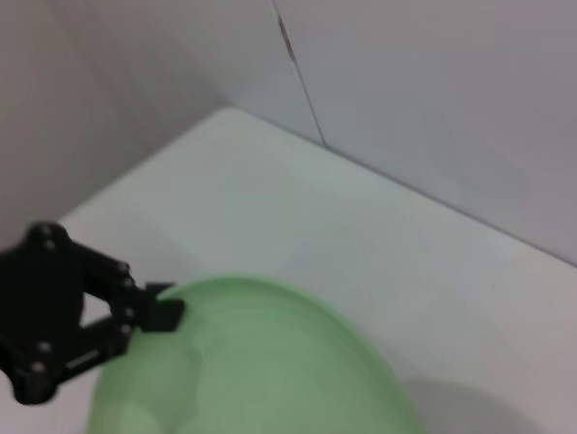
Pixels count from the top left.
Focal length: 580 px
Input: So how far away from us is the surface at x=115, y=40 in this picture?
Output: 0.955 m
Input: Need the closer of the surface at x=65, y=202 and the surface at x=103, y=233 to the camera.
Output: the surface at x=103, y=233
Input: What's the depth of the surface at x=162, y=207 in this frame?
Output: 0.683 m
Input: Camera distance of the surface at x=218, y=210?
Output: 0.646 m
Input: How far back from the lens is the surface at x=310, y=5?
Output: 0.489 m
